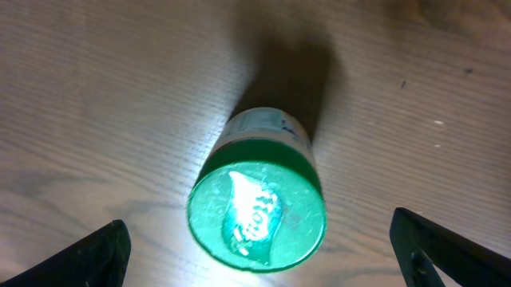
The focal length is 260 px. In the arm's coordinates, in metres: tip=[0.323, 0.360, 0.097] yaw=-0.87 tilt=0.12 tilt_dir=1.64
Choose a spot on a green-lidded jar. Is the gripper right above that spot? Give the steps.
Green-lidded jar: pixel (256, 210)
Spot straight below the gripper: (258, 199)
Gap right in the picture ≈ -0.001 m
Gap up in the picture ≈ -0.006 m
Picture right, in the arm's axes = (cos(yaw), sin(yaw)) = (cos(-0.87), sin(-0.87)) = (0.645, -0.764)
Picture up, in the arm's axes = (-sin(yaw), cos(yaw)) = (0.764, 0.645)
Move = gap right × picture right + gap up × picture up = -0.001 × (0.645, -0.764) + (-0.006) × (0.764, 0.645) = (-0.005, -0.003) m
Goal = tip + move = (0.323, 0.360) + (-0.005, -0.003) = (0.318, 0.357) m
Distance to move = √((-0.005)² + (-0.003)²) = 0.006 m
Lined up (within 0.02 m)? 0.006 < 0.02, so yes
